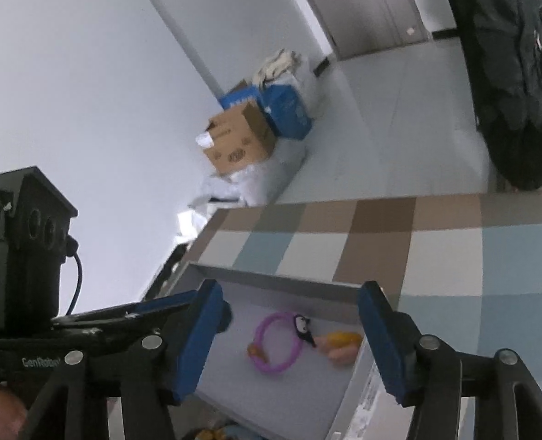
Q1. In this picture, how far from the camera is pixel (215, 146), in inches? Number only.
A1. 45.6

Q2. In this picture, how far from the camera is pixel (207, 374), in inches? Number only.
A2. 9.0

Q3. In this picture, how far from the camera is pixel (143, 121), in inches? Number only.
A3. 40.7

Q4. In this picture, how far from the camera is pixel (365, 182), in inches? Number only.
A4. 38.1

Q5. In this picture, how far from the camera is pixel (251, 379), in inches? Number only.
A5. 8.0

